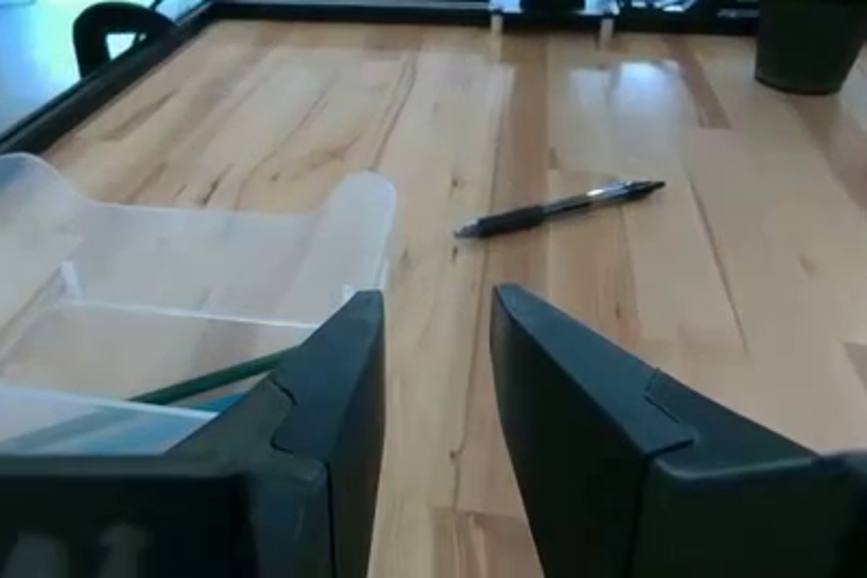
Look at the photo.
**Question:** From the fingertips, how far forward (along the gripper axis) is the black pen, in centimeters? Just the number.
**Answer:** 27.7

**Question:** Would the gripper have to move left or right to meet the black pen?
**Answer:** right

